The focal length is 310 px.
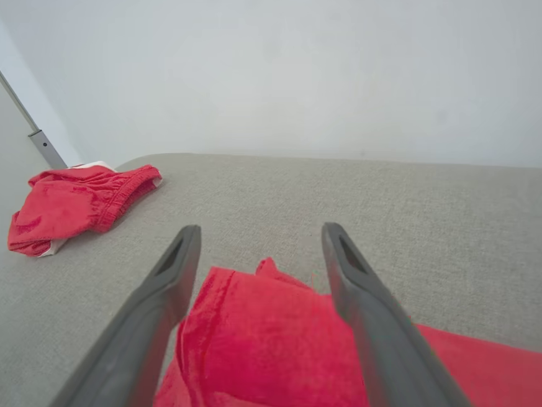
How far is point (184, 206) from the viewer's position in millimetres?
380

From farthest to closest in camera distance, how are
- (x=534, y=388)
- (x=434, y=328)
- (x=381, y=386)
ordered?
(x=434, y=328)
(x=534, y=388)
(x=381, y=386)

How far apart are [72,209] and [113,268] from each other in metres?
0.110

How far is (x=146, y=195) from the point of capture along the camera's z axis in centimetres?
44.0

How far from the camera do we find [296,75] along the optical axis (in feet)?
1.761

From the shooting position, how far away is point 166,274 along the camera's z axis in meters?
0.083

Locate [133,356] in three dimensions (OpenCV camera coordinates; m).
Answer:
(-0.029, 0.032, 0.061)

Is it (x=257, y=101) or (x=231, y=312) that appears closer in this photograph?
(x=231, y=312)

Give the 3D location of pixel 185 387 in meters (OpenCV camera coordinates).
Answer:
(-0.047, 0.101, 0.160)

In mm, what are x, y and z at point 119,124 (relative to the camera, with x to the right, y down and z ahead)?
(-432, -226, 879)

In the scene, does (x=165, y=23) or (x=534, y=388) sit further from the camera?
(x=165, y=23)

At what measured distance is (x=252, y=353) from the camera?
16.6cm

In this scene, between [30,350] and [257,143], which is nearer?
[30,350]

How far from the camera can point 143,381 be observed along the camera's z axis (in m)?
0.061

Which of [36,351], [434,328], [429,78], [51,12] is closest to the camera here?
[434,328]

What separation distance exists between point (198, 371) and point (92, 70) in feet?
2.903

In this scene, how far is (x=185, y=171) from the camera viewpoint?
0.489 m

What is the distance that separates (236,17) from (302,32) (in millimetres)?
123

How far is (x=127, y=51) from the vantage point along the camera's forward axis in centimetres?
70.4

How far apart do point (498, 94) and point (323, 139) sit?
27.0 centimetres

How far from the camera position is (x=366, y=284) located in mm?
80

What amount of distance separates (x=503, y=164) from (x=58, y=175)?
0.656 meters

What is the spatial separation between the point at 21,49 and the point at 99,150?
356 mm
